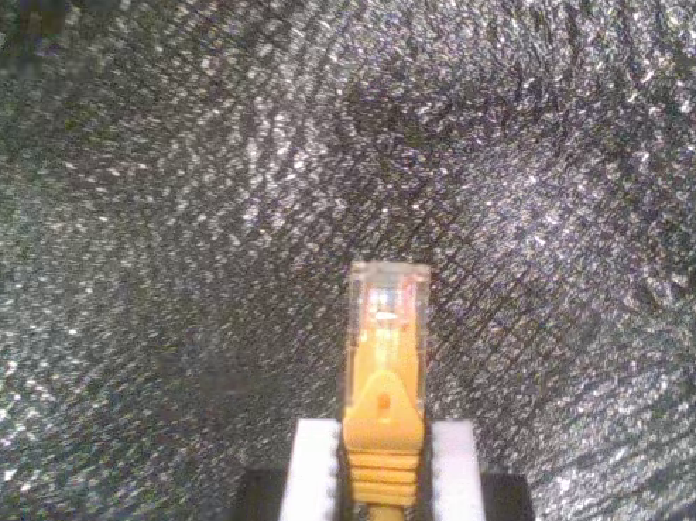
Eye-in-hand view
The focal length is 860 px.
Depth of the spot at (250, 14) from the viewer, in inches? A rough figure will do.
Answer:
14 inches
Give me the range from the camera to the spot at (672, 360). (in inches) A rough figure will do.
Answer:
13 inches
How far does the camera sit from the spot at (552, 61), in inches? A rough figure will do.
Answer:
13 inches
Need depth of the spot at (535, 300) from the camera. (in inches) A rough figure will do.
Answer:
13 inches
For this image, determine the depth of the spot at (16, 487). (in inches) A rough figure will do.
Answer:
15 inches
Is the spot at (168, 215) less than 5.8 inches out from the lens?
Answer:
no
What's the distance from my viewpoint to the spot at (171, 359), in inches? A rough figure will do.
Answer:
14 inches
